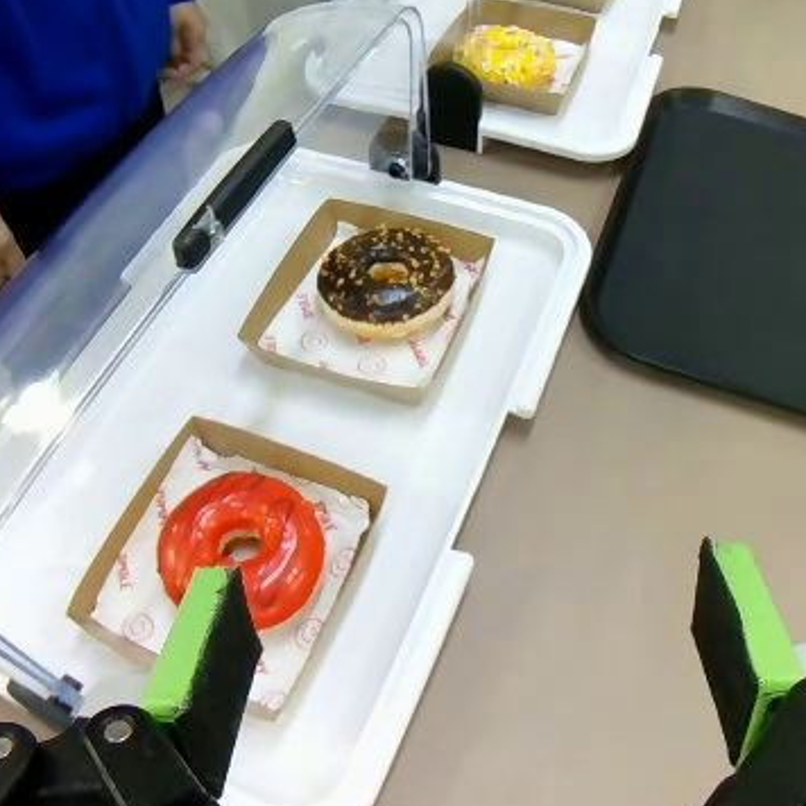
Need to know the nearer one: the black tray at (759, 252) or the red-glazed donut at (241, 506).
red-glazed donut
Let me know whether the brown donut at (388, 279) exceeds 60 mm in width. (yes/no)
yes
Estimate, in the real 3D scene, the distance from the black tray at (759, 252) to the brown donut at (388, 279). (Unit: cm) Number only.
29.6
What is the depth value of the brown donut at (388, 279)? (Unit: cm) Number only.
55.0
